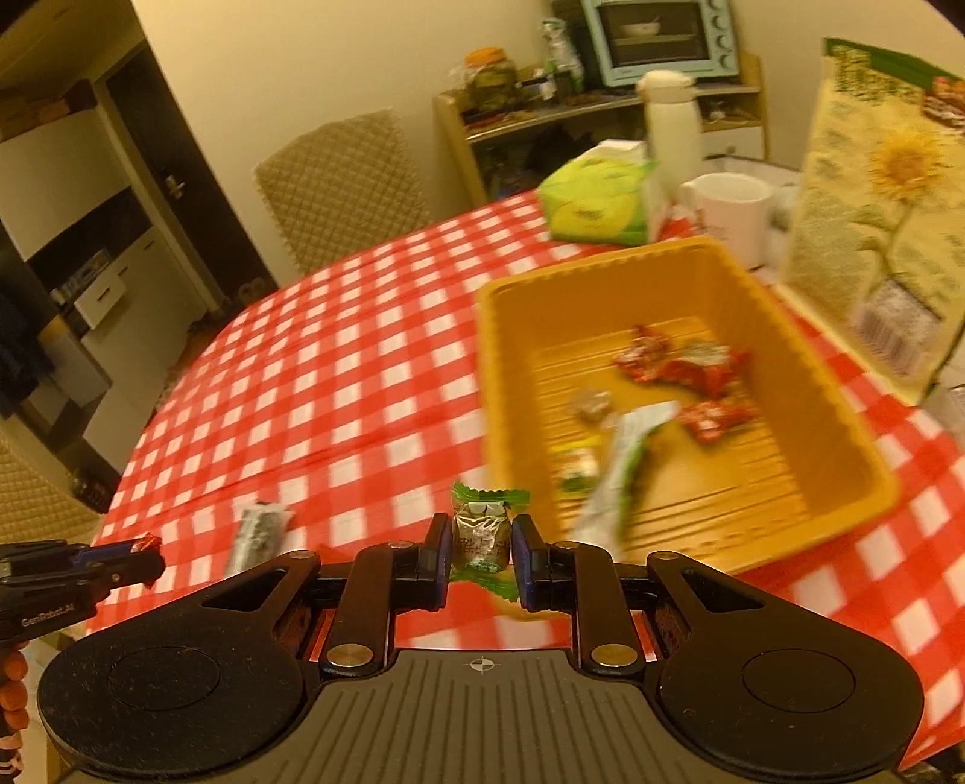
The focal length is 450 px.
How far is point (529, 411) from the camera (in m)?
0.32
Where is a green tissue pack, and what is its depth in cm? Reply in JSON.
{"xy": [594, 202], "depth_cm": 45.1}
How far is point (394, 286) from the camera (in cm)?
56.9
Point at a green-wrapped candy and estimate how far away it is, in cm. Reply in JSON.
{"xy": [483, 531], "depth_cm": 12.6}
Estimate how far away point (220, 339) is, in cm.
66.4
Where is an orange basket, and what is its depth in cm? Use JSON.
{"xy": [857, 459], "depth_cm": 17.9}
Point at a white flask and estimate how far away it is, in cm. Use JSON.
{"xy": [670, 127], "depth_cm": 43.5}
